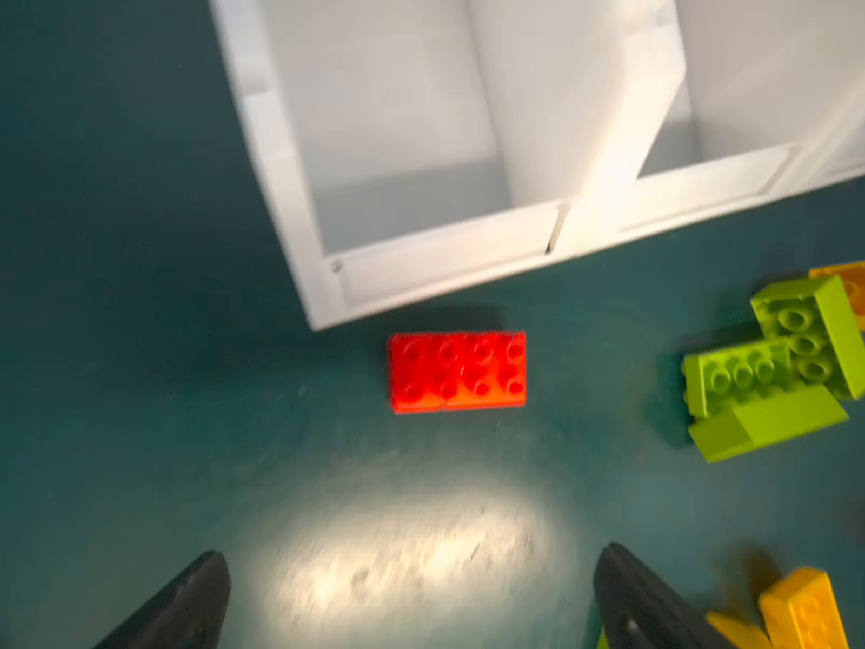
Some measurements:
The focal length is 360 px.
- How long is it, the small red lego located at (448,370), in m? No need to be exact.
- 0.06 m.
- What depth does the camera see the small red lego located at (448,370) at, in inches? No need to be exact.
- That's 6 in.
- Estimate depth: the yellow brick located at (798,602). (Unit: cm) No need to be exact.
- I'd estimate 21 cm.
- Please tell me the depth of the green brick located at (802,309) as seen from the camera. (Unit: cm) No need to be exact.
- Its depth is about 20 cm.
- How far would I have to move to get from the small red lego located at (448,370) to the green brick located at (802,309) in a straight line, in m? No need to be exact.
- 0.21 m
